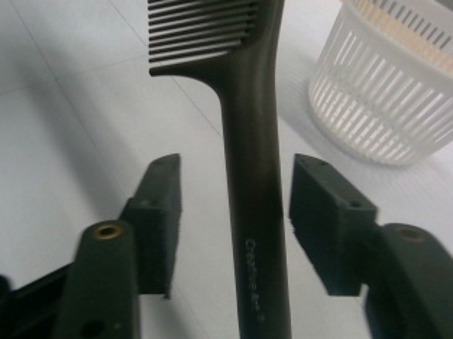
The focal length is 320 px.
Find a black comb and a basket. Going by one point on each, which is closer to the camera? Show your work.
Black comb: pixel (213, 28), depth ≈ 8.7 cm
Basket: pixel (414, 77), depth ≈ 20.2 cm
Compare the depths: 8.7 < 20.2
Answer: black comb
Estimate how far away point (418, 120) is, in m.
0.223
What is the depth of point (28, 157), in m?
0.221
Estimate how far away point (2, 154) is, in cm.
21.9
